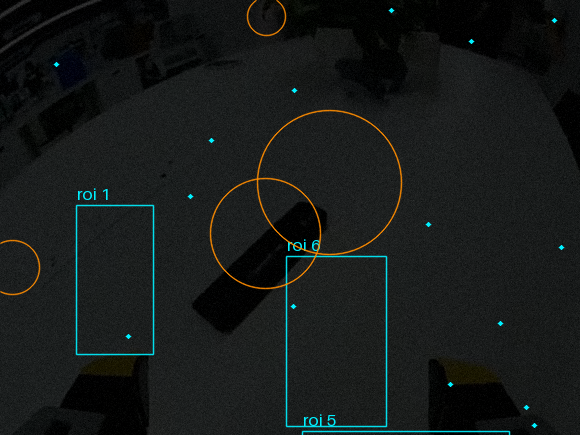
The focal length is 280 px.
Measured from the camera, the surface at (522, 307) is 18.6 centimetres away.
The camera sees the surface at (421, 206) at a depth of 29.0 centimetres.
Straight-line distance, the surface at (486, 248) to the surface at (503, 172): 17.0 centimetres.
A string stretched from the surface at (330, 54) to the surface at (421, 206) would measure 47.9 centimetres.
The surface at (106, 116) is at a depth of 64.5 centimetres.
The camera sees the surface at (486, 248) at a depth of 24.0 centimetres.
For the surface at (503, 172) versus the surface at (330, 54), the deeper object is the surface at (330, 54).
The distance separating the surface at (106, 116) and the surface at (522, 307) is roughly 96.2 centimetres.
